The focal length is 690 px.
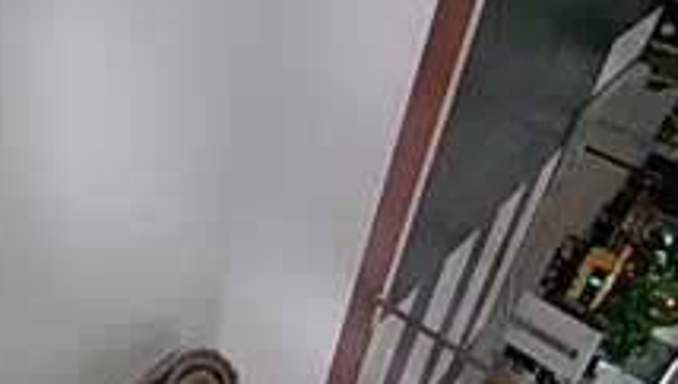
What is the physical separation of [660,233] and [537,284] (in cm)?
411.3

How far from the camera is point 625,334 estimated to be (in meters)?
9.84

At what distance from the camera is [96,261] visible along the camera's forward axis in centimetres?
32.6

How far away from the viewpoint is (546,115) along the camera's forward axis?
525.4 centimetres

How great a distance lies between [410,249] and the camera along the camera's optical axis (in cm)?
388.0

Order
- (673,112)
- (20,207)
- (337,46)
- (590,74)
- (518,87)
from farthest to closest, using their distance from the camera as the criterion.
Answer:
1. (673,112)
2. (590,74)
3. (518,87)
4. (337,46)
5. (20,207)

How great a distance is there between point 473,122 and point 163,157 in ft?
11.63

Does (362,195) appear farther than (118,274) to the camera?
Yes

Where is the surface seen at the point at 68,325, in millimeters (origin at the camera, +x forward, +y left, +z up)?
(331, 136, -67)

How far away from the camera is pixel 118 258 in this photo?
34.2cm

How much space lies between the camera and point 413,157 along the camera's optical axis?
10.635 feet

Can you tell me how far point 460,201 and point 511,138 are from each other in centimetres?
65.3

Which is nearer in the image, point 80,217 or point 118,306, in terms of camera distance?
point 80,217

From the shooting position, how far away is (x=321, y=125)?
460 millimetres

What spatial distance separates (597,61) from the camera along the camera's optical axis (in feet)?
19.34

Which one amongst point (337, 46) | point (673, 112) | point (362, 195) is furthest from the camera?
point (673, 112)

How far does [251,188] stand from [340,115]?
0.09 m

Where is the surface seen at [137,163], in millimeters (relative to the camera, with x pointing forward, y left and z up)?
(319, 96, 14)

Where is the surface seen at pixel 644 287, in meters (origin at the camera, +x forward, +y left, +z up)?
(9.900, -4.058, -1.269)

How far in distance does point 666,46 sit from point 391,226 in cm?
587.4

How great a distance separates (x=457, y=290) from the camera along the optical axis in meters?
5.39

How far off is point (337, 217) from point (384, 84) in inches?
4.50

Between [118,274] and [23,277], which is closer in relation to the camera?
[23,277]
